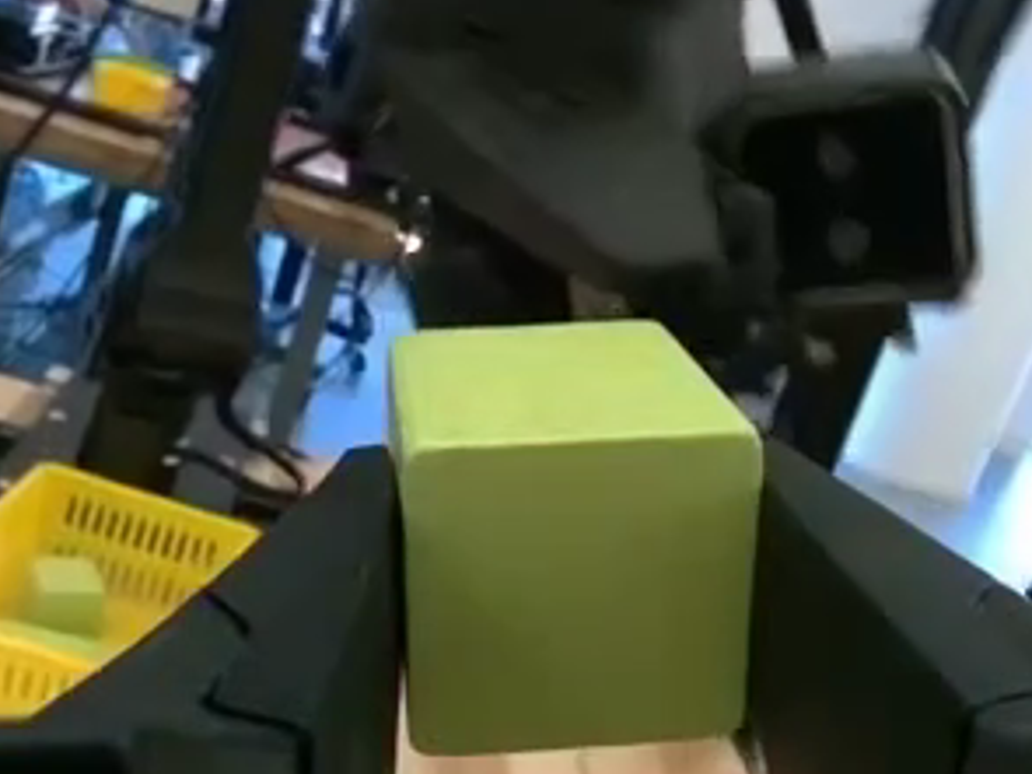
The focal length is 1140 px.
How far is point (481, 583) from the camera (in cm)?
9.1
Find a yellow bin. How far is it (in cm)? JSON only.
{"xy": [152, 541], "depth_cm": 55.7}
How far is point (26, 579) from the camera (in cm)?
52.3
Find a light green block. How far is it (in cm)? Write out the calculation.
Pixel: (571, 446)
Edge pixels: (405, 544), (754, 527)
Span in pixels = √((754 − 405)² + (544 − 527)²) = 349 px
Actual span ≈ 2.8 cm
Depth = focal length × actual span / span in pixels = 1140 × 2.8 / 349 = 9.1 cm
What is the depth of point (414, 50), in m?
0.19
